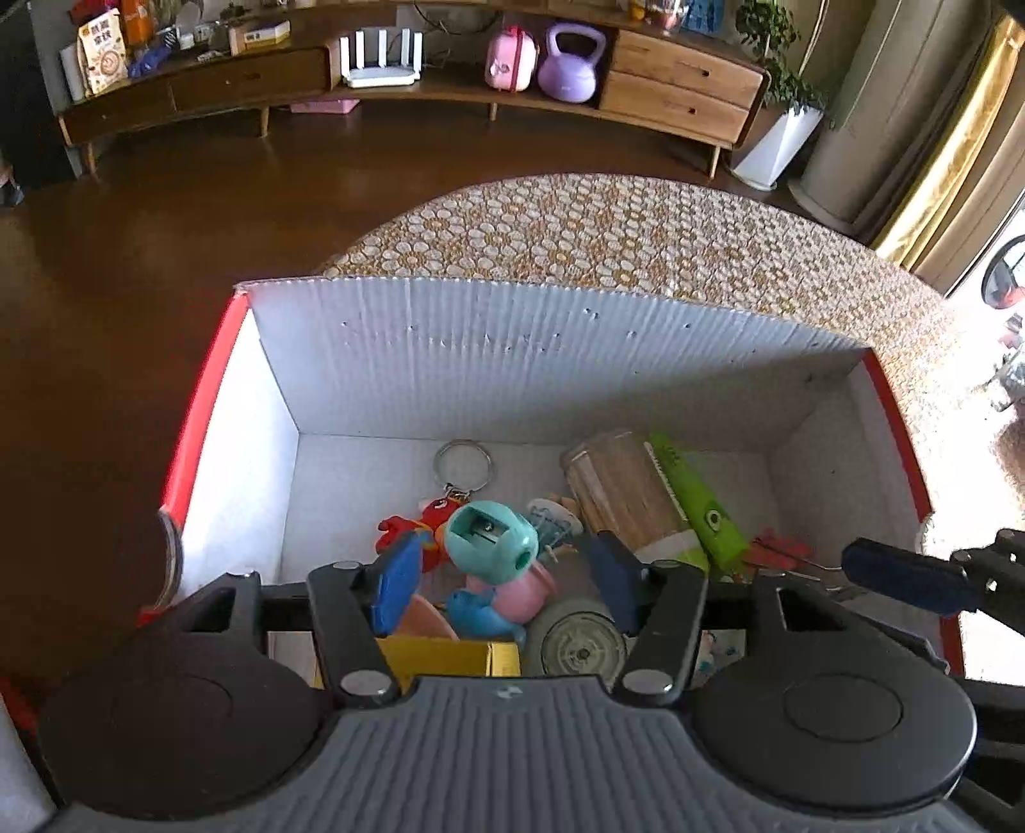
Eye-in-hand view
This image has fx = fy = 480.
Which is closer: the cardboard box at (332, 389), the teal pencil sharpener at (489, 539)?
The teal pencil sharpener
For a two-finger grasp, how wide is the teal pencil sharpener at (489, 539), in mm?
Approx. 36 millimetres
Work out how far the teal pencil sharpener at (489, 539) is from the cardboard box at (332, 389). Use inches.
Approx. 3.9 inches
